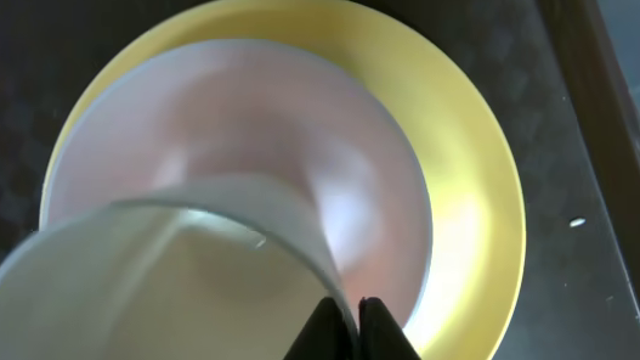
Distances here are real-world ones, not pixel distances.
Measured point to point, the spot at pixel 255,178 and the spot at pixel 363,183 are 4.3 centimeters apart.
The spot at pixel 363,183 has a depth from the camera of 15.0 centimeters.
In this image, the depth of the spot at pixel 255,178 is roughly 15.7 centimeters.
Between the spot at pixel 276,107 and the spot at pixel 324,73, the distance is 2.2 centimeters.
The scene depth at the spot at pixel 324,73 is 13.9 centimeters.
